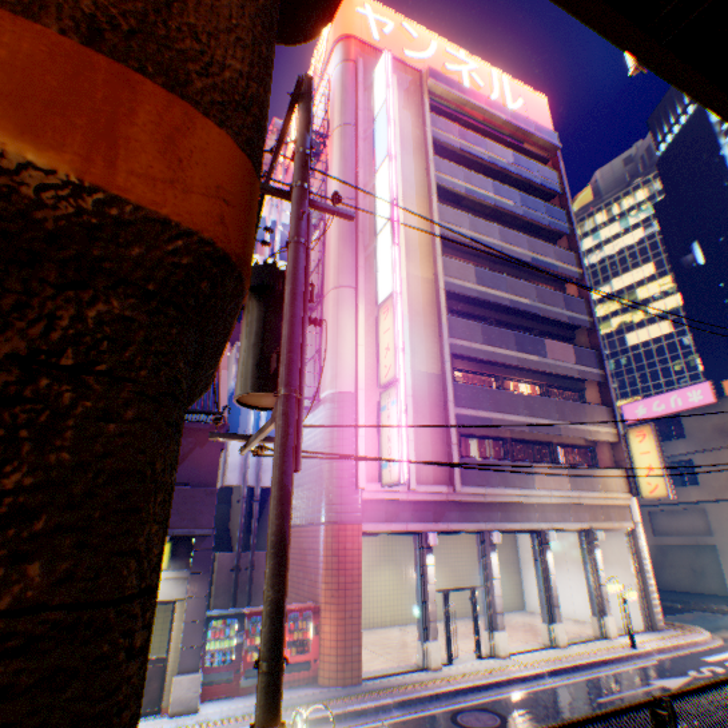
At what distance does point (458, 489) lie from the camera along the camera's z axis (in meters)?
15.9

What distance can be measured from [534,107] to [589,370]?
63.3 ft

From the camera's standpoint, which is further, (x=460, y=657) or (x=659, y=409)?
(x=659, y=409)

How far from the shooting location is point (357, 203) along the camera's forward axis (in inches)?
744

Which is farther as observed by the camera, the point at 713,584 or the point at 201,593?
the point at 713,584

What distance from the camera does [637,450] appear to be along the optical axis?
19881mm

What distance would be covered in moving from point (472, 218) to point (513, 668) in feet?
63.5

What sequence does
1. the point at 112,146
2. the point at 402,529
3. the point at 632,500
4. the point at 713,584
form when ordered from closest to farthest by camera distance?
the point at 112,146 → the point at 402,529 → the point at 632,500 → the point at 713,584

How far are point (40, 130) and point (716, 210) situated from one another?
71888mm

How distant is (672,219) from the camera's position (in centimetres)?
5814

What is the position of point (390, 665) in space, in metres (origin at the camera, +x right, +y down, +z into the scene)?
(0.92, 10.15, 14.20)

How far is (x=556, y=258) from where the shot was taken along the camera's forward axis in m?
24.0

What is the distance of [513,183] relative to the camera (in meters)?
26.6

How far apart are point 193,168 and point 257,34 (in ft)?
2.22

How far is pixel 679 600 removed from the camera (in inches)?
1011

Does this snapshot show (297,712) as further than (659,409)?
No

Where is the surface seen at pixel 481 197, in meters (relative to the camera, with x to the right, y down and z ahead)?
(6.37, -8.99, 22.98)

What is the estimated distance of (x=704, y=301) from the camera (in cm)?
5274

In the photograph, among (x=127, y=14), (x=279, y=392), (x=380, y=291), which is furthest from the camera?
(x=380, y=291)

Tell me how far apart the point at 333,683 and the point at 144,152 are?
1511 centimetres

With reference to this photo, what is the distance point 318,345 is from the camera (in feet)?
58.7

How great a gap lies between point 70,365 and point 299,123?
5.72 m

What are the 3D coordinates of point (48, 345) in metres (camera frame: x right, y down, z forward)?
(-0.57, -0.03, 0.79)
